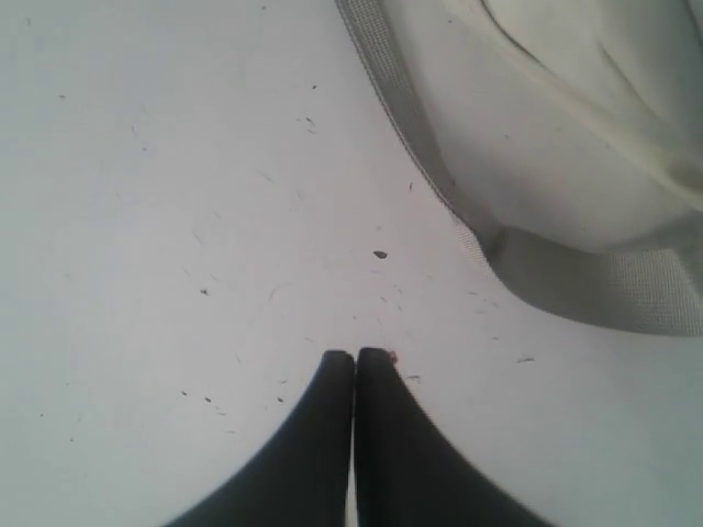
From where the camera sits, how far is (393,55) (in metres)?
0.225

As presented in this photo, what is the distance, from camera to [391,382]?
99 mm

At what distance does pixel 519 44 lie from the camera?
0.752 ft

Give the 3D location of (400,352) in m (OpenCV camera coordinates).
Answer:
(0.023, 0.053, 0.251)

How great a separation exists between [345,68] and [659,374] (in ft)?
0.682

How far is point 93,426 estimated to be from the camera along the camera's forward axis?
245mm

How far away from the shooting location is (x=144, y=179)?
9.03 inches

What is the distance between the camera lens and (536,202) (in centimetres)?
24.6

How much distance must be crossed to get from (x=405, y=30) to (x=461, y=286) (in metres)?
0.115

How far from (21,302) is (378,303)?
0.154 meters

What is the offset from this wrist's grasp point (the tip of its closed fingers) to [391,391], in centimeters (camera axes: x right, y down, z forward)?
(0.6, -0.5, -2.5)

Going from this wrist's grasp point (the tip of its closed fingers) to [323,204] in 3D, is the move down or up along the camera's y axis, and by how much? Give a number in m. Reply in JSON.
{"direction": "up", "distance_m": 0.047}

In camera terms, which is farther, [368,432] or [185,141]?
[185,141]

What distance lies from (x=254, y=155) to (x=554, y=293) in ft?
0.479

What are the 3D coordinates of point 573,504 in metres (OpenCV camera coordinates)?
(0.111, 0.132, 0.272)

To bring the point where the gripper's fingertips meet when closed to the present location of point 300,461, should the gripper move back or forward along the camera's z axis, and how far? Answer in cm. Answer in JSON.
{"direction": "back", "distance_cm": 4.6}

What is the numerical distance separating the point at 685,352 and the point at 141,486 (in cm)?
26.5

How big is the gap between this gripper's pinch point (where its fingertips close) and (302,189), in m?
0.129

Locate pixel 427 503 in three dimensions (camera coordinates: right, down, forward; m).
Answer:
(0.009, 0.031, 0.065)

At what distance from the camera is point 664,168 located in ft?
0.785

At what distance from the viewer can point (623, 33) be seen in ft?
0.734

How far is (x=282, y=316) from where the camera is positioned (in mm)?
244

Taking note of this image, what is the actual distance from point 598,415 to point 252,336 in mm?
171

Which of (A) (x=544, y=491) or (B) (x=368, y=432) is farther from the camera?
(A) (x=544, y=491)
